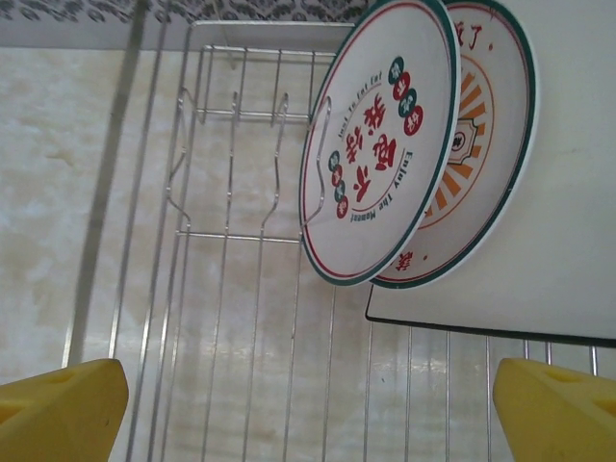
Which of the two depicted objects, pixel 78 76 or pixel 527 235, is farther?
pixel 78 76

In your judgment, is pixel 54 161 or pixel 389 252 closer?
pixel 389 252

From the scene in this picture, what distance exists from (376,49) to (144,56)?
245 millimetres

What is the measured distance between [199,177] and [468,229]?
23.9 cm

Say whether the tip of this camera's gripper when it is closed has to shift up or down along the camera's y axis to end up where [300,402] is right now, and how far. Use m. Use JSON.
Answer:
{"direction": "down", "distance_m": 0.101}

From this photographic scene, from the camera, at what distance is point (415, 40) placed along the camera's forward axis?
20.6 cm

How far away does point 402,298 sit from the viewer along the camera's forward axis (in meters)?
0.254

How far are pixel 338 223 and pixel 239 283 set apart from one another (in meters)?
0.109

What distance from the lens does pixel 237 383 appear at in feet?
1.021

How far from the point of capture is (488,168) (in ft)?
0.633

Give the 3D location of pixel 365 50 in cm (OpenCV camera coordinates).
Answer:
(3.9, -12.5, 25.4)

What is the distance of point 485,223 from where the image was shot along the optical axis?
0.180 m

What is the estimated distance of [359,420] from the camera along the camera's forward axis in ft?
0.994

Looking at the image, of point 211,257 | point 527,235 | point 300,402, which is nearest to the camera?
point 527,235

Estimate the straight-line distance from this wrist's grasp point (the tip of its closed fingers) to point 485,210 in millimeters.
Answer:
134

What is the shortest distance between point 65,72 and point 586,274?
44.6 centimetres

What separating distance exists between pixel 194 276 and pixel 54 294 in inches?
4.96

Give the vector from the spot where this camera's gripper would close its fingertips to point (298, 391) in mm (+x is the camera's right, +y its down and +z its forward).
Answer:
(-8, 92, 215)

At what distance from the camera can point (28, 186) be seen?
34.7cm

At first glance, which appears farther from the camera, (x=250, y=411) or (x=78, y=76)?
(x=78, y=76)

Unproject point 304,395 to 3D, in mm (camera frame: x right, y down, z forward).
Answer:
(-3, 130, 308)

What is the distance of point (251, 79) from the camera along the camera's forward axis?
35.7cm

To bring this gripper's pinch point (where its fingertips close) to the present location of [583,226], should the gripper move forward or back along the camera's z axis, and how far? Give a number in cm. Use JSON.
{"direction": "forward", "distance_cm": 6.5}

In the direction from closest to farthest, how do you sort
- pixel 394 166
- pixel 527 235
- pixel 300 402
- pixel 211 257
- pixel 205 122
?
pixel 527 235
pixel 394 166
pixel 300 402
pixel 211 257
pixel 205 122

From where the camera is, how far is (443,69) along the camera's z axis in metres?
0.180

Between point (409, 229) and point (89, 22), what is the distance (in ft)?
1.128

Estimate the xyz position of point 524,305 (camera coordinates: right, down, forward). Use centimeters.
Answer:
(10.2, 3.3, 17.7)
